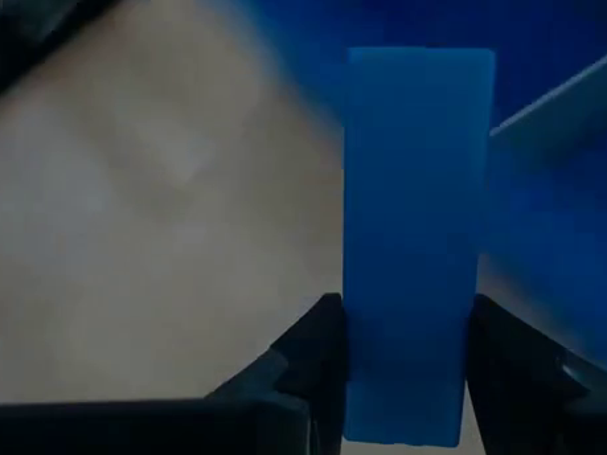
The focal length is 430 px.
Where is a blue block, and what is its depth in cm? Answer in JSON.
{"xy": [419, 87], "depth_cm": 8.2}
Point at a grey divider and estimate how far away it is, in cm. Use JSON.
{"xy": [575, 97], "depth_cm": 19.2}
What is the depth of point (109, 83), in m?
0.437
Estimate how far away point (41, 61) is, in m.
0.454
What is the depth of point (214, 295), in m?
0.367
